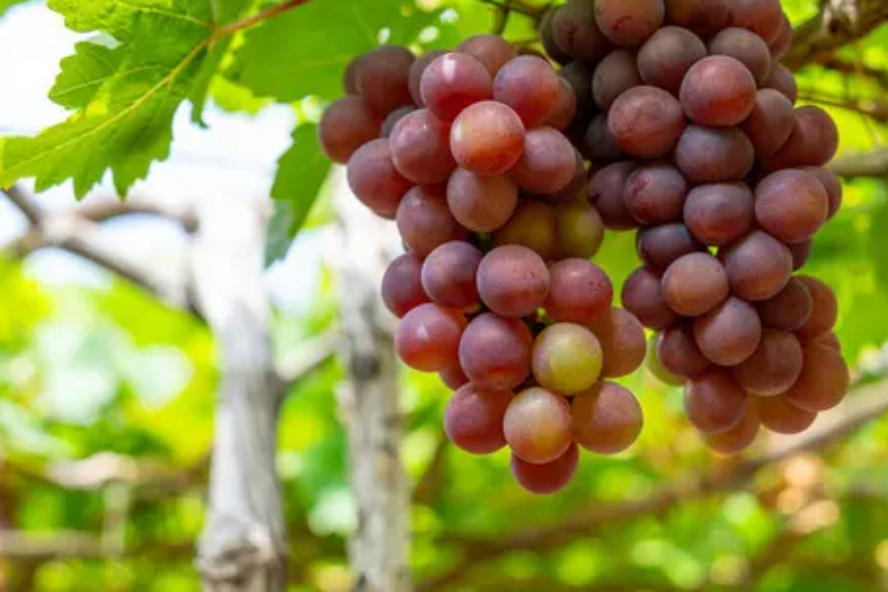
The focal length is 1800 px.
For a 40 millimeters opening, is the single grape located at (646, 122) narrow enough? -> yes
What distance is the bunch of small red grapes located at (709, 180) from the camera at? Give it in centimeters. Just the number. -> 49.5
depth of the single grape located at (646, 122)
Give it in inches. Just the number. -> 19.6
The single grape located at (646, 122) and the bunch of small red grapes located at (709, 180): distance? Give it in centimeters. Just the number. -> 2.4
